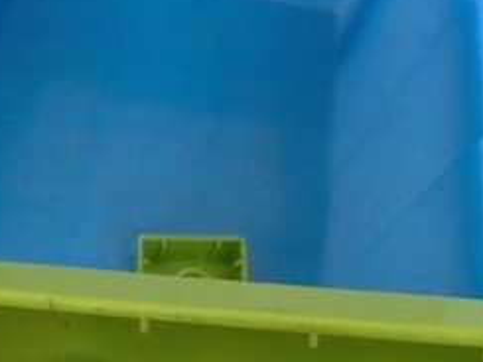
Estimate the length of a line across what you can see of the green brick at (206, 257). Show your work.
Physical size ≈ 3.2 cm
Edges: (136, 256), (247, 259)
Size in the image = sqrt((247 - 136)^2 + (259 - 256)^2) = 111 px
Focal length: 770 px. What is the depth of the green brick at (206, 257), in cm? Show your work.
Distance = focal length * physical size / size in the image = 770 * 3.2 / 111 = 22.2 cm
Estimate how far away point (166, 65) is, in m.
0.282
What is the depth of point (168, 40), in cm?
28.7
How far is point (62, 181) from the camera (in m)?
0.252
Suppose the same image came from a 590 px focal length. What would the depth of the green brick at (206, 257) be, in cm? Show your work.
Distance = focal length * physical size / size in the image = 590 * 3.2 / 111 = 17.0 cm
